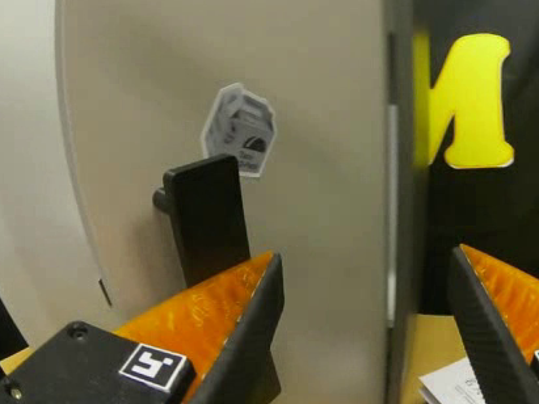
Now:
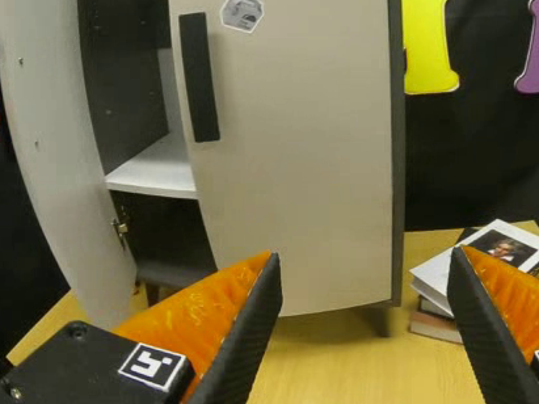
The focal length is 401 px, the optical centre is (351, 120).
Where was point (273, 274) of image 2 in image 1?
on the gripper
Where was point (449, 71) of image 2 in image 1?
[502, 142]
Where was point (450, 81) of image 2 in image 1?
[503, 155]
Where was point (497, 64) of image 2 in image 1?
out of view
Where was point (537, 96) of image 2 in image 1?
out of view
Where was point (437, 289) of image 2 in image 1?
[440, 398]
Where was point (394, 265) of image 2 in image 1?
[388, 386]
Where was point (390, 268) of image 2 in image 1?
[382, 389]
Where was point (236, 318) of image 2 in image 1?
on the gripper
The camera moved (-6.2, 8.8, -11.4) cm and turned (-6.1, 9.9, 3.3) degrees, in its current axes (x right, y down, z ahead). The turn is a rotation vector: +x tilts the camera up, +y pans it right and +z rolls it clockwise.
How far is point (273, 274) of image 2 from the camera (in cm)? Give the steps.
In image 1: it moves with the camera, so can't triangulate
Depth ≈ 13.5 cm
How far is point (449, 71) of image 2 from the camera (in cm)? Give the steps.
In image 1: (502, 142)
Lens distortion: too large to triangulate
Depth ≈ 98.1 cm
